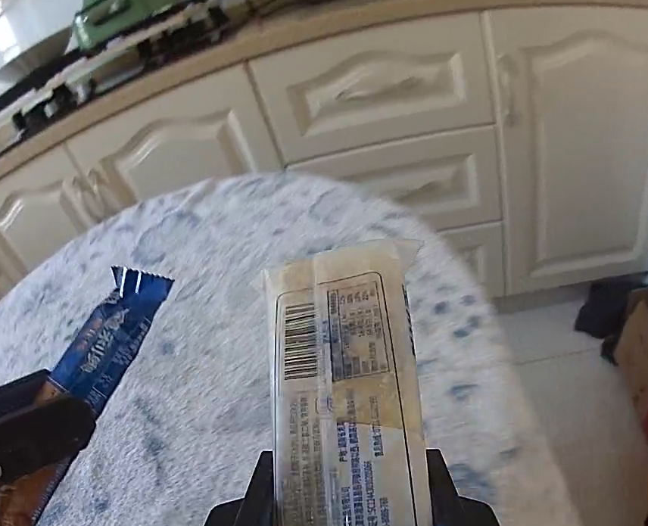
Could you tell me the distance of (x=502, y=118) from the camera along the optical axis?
764 millimetres

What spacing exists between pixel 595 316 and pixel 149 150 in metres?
1.014

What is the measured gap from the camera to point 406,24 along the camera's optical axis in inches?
26.38

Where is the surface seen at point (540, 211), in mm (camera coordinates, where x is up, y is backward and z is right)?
(118, -882, 436)

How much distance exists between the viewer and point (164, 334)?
0.297 m

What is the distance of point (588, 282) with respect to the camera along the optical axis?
1009 millimetres

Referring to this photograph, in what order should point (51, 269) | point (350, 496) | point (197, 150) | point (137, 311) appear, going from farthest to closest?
point (197, 150) > point (51, 269) > point (137, 311) > point (350, 496)

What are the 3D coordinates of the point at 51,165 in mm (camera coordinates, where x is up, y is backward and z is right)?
(219, -821, -547)

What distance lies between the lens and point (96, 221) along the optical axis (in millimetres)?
905

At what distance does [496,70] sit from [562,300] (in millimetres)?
617

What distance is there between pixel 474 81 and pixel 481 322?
62.4 centimetres

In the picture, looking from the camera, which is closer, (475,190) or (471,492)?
(471,492)

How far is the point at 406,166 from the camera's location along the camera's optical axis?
32.99 inches

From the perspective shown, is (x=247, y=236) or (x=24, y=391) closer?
(x=24, y=391)

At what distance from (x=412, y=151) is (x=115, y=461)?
72.0 centimetres

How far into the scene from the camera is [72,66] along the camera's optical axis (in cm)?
90.3

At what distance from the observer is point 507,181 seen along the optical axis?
33.25 inches

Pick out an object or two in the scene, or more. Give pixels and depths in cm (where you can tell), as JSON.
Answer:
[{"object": "clear cream-coloured food packet", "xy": [345, 444]}, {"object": "cardboard box", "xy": [640, 338], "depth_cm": 75.5}]
